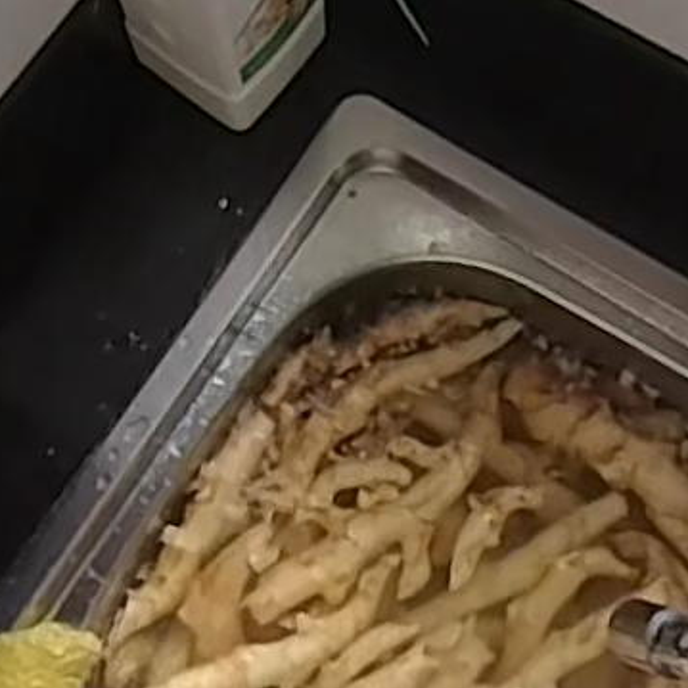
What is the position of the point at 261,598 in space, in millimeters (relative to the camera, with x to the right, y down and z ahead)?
(-43, 130, 597)

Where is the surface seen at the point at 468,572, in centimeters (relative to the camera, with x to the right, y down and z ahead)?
(6.4, 11.7, 60.3)

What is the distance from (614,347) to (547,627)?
0.151 metres

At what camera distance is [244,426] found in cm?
61.6

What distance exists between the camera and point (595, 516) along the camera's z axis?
23.96 inches

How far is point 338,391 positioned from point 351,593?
105 mm

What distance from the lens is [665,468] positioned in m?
0.613

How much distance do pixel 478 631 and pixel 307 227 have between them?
0.745 ft

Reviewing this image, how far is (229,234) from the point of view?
0.584m

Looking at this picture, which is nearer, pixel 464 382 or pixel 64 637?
pixel 64 637

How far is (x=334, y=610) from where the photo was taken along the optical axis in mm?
598

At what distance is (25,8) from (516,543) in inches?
14.21

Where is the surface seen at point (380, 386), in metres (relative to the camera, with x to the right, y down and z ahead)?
(0.019, 0.022, 0.620)

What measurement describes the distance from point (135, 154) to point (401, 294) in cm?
16.6

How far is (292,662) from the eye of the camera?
58.8 centimetres

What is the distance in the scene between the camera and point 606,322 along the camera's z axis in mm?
598

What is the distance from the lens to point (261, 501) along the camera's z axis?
60.9 cm

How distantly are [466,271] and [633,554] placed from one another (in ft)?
0.559

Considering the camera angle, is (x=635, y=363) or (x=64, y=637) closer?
(x=64, y=637)

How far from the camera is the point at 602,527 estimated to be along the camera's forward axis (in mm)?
607
